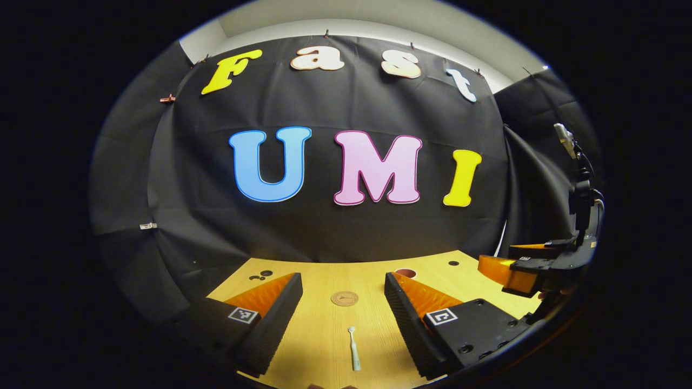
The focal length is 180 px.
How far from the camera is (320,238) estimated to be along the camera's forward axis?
2.278ft

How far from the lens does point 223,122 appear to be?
0.521 meters

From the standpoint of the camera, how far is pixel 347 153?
2.046 feet

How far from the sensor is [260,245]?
0.683 meters

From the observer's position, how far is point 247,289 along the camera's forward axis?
1.509 feet

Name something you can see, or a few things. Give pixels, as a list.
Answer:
- toothbrush (354, 349)

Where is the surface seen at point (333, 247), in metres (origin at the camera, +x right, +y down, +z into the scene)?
(-0.048, 0.239, 0.711)

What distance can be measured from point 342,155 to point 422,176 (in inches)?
13.52

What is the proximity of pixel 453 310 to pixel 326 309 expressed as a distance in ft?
1.589

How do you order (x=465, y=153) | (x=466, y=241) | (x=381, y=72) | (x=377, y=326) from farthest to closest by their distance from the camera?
(x=466, y=241), (x=465, y=153), (x=381, y=72), (x=377, y=326)

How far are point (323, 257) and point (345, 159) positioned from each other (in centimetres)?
48.5

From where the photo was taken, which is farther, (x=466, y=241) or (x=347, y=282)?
(x=466, y=241)

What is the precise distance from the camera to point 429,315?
67 millimetres

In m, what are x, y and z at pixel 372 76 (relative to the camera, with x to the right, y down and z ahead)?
(0.118, -0.600, 0.571)

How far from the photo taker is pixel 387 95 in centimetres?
59.3

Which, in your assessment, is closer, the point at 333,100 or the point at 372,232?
the point at 333,100

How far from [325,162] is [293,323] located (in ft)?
2.000

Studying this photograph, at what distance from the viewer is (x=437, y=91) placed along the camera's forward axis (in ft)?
1.933
